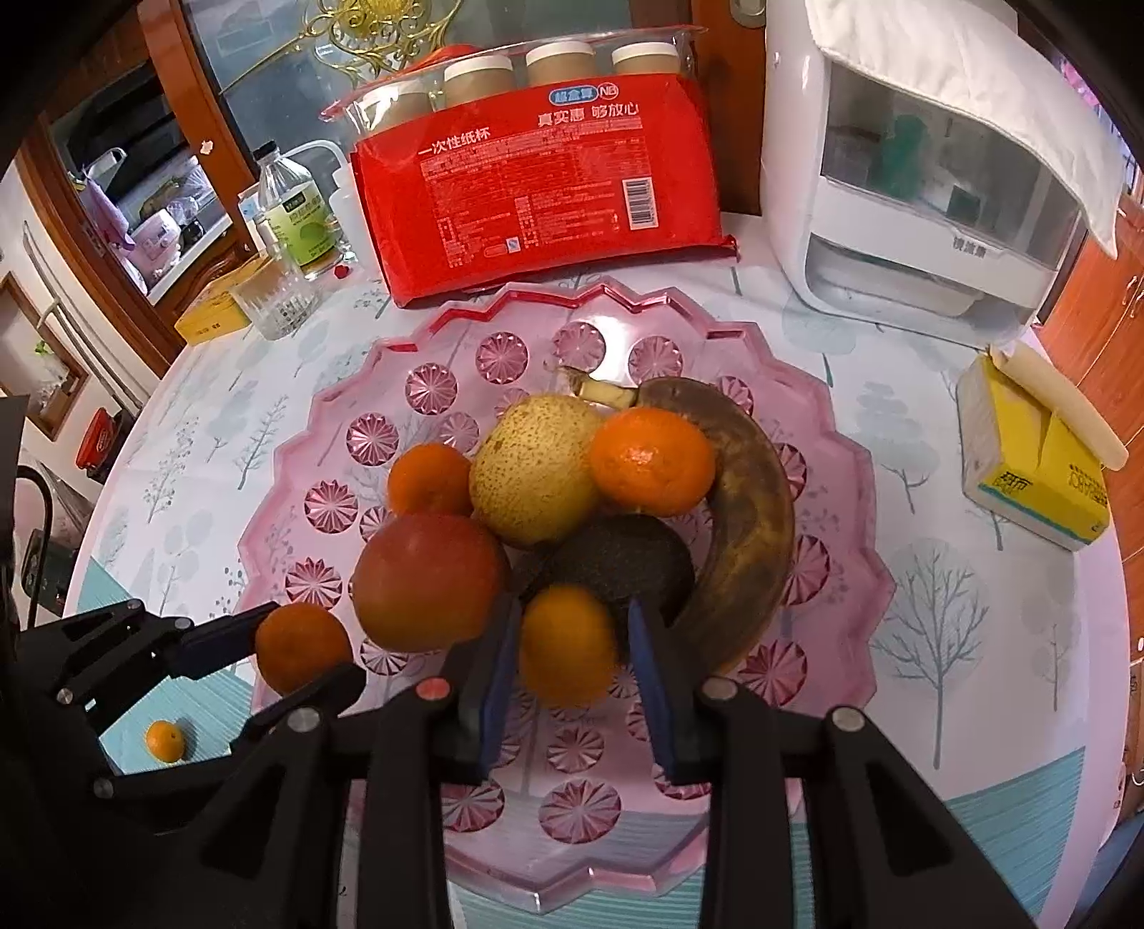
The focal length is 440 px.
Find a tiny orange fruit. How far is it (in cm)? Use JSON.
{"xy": [653, 462], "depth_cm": 14.5}
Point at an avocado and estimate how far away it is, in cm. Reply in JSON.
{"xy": [625, 556], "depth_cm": 15.5}
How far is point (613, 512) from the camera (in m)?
0.176
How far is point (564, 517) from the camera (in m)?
0.173
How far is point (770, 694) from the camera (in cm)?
13.2
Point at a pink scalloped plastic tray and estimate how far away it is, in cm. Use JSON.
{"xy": [578, 811], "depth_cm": 12.4}
